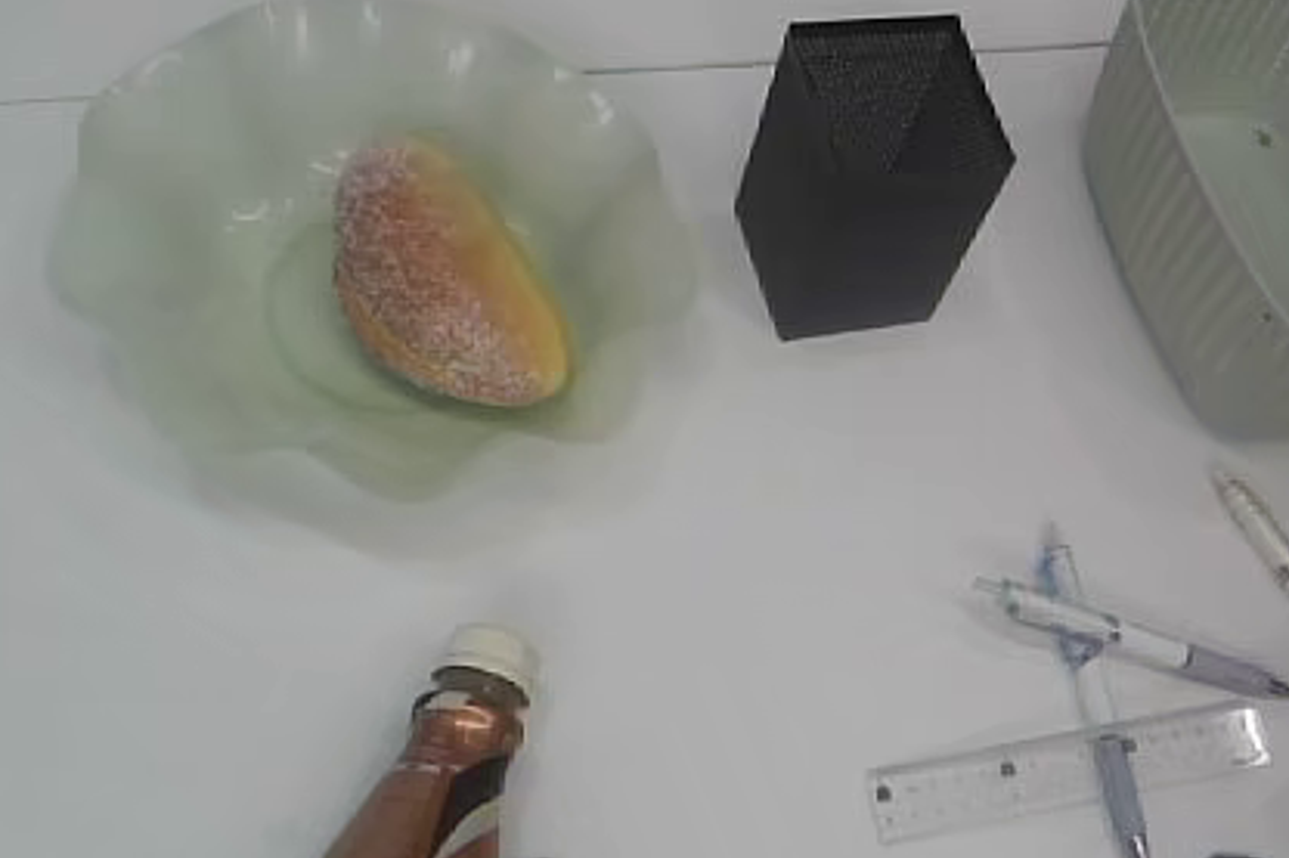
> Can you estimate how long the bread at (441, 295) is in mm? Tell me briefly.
Roughly 107 millimeters.
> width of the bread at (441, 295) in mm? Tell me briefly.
About 66 millimeters across.
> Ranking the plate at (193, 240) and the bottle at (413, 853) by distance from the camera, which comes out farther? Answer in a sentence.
The plate lies farther out.
